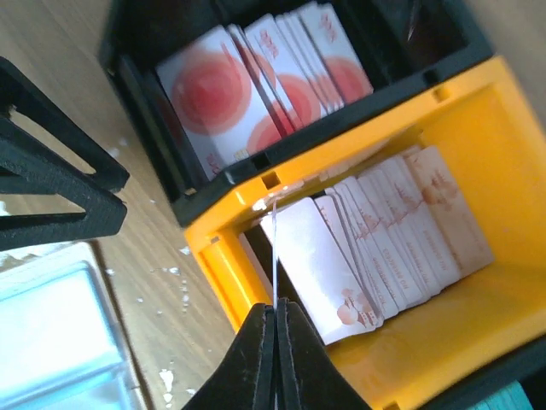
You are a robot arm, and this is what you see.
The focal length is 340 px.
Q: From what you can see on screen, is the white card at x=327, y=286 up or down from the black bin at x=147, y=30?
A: down
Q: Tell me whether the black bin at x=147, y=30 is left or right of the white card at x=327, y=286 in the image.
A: left
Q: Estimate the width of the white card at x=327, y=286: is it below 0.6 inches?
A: no
